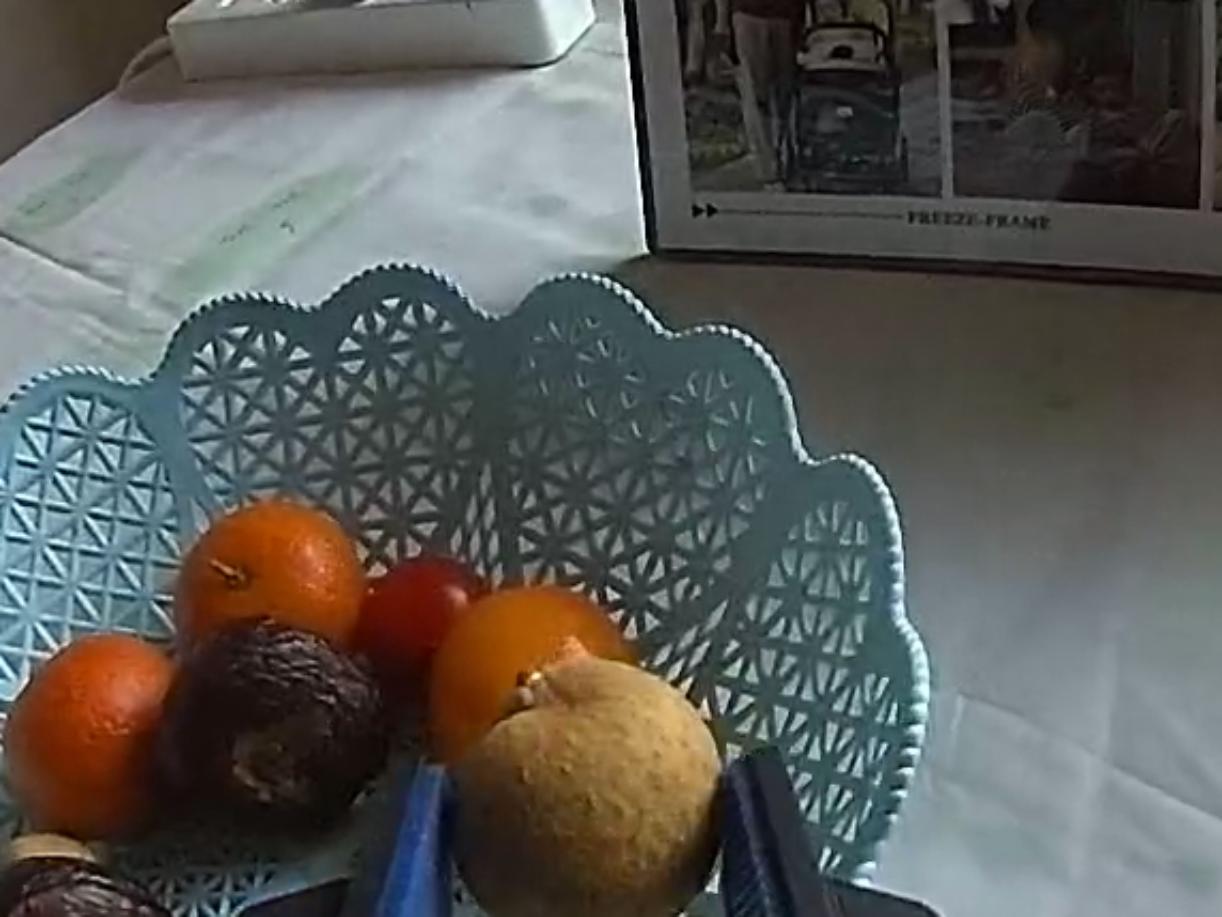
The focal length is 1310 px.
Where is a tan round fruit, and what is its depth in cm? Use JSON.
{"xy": [592, 785], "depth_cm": 11.1}
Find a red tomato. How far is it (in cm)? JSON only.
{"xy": [413, 601], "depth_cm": 24.2}
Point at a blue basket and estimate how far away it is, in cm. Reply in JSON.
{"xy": [603, 447], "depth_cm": 25.1}
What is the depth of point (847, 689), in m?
0.186
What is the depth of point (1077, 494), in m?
0.257
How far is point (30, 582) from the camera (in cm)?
26.1
